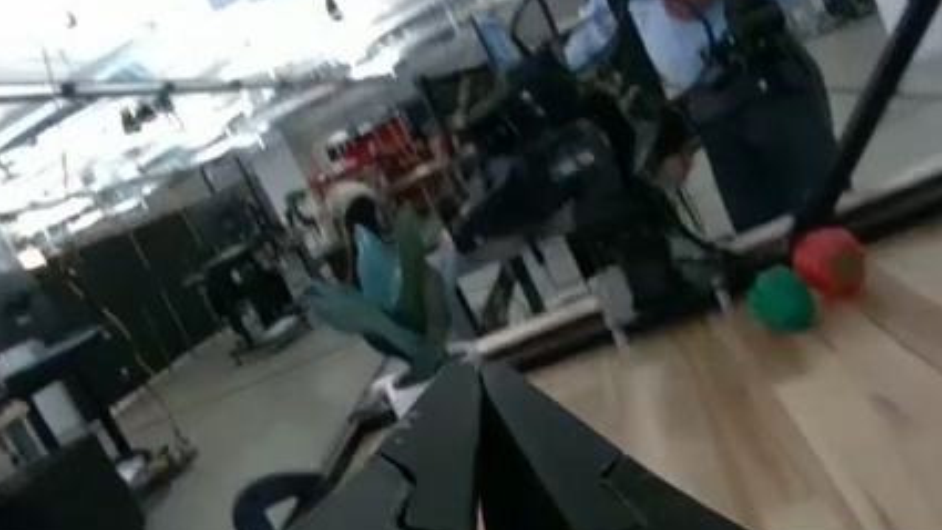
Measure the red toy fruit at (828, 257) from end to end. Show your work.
True span ≈ 5.9 cm
Edges: (828, 229), (828, 298)
Span in the image = 298 − 229 = 69 px
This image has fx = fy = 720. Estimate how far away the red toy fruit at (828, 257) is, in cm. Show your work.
Distance = focal length × true span / span in the image = 720 × 5.9 / 69 = 61.6 cm
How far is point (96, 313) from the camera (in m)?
4.504
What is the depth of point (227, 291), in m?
4.930
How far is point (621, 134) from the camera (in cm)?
58.7
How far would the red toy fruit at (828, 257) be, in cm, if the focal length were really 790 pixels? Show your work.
Distance = focal length × true span / span in the image = 790 × 5.9 / 69 = 67.6 cm
